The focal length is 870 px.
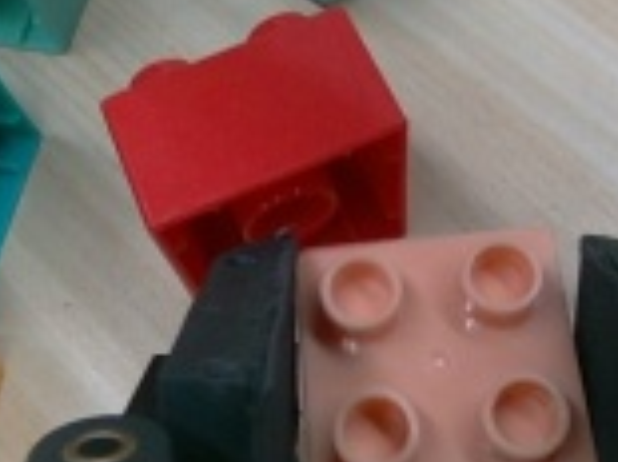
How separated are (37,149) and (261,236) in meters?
0.06

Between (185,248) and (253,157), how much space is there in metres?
0.01

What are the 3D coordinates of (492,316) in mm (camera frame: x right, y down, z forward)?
(19, 9, 88)

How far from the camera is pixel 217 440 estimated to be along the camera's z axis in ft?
0.23

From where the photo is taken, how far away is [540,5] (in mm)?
140

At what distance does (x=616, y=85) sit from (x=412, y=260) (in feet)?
0.20

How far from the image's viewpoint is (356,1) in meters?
0.14

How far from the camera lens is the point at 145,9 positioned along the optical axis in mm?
147

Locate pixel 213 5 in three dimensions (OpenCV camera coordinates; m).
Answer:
(-0.016, -0.038, 0.147)

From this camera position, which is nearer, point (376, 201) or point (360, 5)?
point (376, 201)

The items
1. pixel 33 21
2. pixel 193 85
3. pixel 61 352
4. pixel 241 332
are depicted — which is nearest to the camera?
pixel 241 332

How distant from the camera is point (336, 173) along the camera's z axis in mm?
101

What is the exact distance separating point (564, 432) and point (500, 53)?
0.238 ft

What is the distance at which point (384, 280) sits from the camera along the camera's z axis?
0.09 m

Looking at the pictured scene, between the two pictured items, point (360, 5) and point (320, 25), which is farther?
point (360, 5)

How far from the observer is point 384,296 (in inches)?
3.61

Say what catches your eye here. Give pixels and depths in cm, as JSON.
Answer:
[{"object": "pink brick", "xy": [436, 376], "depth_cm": 8.8}, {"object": "red brick", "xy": [265, 137], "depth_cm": 9.9}]

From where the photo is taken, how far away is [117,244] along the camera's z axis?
0.427 feet
